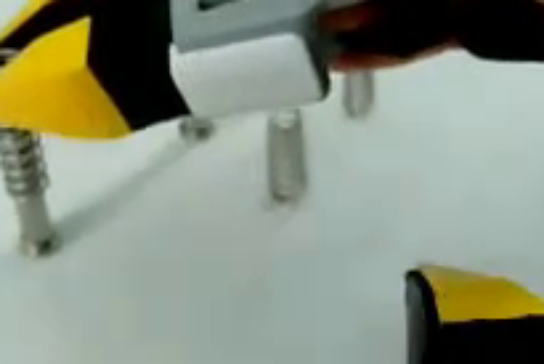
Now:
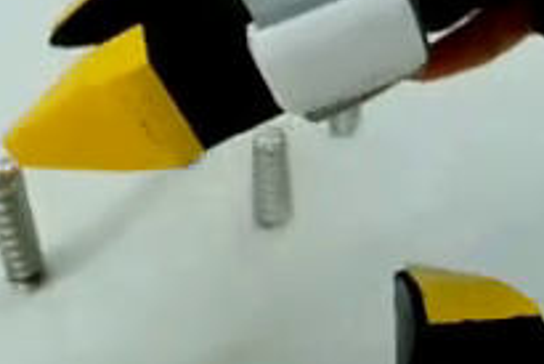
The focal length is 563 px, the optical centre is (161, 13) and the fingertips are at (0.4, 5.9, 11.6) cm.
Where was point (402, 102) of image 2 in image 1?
[413, 84]
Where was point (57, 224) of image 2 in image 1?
[66, 194]
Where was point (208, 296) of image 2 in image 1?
[217, 268]
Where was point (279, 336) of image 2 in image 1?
[287, 311]
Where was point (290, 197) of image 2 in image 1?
[304, 174]
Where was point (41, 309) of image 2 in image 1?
[47, 277]
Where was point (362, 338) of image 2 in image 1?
[368, 318]
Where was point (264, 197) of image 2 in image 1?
[278, 173]
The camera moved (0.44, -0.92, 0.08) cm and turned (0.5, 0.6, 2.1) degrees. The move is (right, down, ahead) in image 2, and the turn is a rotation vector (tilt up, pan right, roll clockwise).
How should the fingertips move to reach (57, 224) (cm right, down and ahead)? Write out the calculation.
Match in image 1: (66, 194)
Lens distortion: too large to triangulate
Depth by eye ≈ 22.1 cm
Right of the camera ≈ -4.4 cm
Down from the camera ≈ 8.8 cm
From the fingertips = (right, down, depth) − fingertips = (-4.4, 8.8, 22.1) − (0.4, 5.9, 11.6) = (-4.8, 2.9, 10.5) cm
If I closed now, would that point be between the fingertips? no
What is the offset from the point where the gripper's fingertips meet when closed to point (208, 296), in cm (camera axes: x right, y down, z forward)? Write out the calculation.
Match in image 1: (217, 268)
Lens distortion: too large to triangulate
Depth by eye ≈ 18.7 cm
Right of the camera ≈ 1.7 cm
Down from the camera ≈ 10.3 cm
From the fingertips = (right, down, depth) − fingertips = (1.7, 10.3, 18.7) − (0.4, 5.9, 11.6) = (1.3, 4.4, 7.1) cm
If I closed now, would that point be between the fingertips? no
